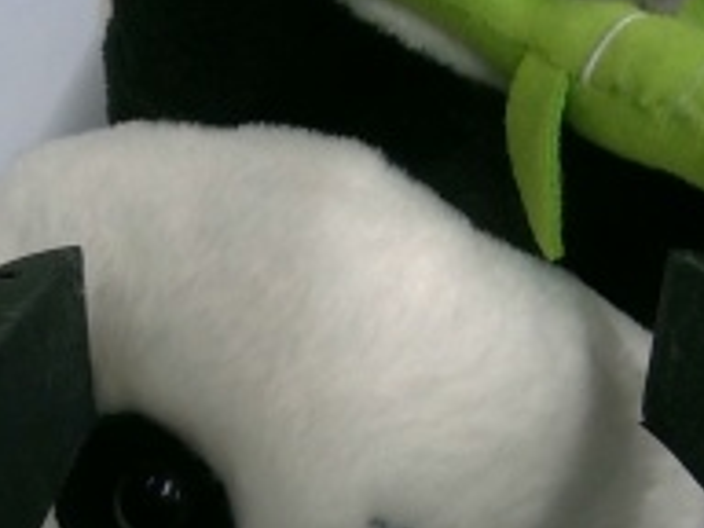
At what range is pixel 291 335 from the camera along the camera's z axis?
0.10 metres

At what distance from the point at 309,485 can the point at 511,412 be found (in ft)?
0.10

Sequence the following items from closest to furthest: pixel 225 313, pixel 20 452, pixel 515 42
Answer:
pixel 20 452 < pixel 225 313 < pixel 515 42

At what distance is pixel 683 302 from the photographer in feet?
0.31

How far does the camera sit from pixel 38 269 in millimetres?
87

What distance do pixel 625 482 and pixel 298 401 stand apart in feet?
0.15

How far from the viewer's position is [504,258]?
114 millimetres

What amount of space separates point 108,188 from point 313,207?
0.101ft

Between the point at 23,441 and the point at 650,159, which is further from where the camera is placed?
the point at 650,159

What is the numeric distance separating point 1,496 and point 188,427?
2.9 cm

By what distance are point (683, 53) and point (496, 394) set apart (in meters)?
0.05

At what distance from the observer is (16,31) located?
23.0 centimetres

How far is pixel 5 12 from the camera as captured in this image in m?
0.23

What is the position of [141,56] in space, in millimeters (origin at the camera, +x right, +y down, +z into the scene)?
(-37, -36, 135)

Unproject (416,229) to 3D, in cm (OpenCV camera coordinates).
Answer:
(0.8, -0.4, 10.1)

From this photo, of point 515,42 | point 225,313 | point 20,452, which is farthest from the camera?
point 515,42

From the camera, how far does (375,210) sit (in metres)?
0.10

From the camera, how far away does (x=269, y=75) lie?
13.2cm

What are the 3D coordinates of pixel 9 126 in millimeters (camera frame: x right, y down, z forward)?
(-97, -39, 218)

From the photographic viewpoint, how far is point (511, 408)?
98 millimetres

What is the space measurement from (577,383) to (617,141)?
0.04 m

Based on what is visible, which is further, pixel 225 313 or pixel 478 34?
pixel 478 34

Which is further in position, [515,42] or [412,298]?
[515,42]
